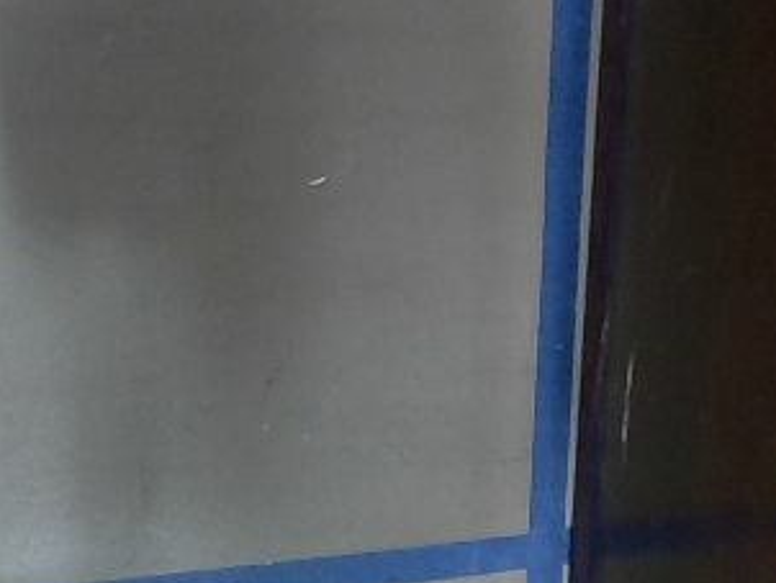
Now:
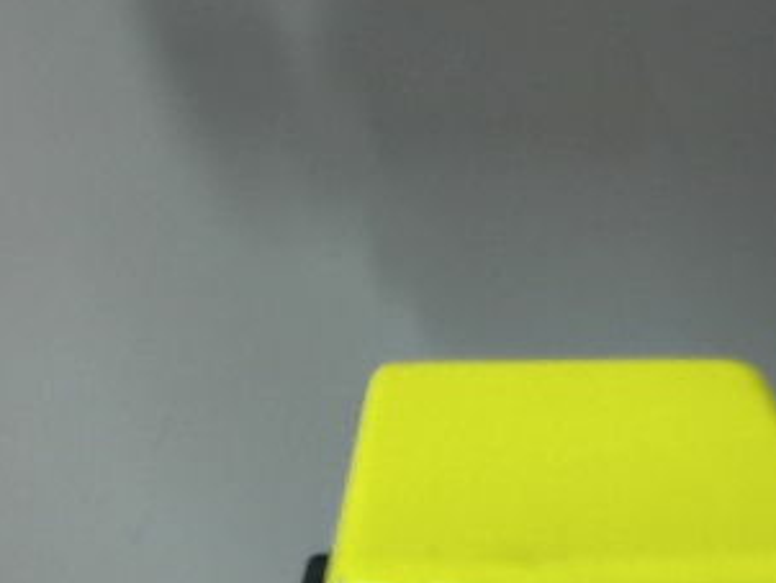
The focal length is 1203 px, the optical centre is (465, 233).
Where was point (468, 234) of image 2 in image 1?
out of view
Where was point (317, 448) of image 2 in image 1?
out of view
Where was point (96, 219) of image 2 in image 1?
out of view
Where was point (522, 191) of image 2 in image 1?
out of view
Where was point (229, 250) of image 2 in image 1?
out of view
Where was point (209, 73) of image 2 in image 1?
out of view
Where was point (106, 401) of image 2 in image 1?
out of view
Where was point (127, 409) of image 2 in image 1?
out of view
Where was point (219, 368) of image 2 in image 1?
out of view
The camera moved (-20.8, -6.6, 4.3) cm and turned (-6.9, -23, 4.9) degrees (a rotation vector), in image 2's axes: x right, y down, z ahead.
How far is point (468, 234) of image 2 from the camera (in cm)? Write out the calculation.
Match in image 1: out of view, so can't triangulate
Depth by eye ≈ 23.7 cm
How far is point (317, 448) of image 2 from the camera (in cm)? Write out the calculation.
Match in image 1: out of view, so can't triangulate
Depth by eye ≈ 25.6 cm
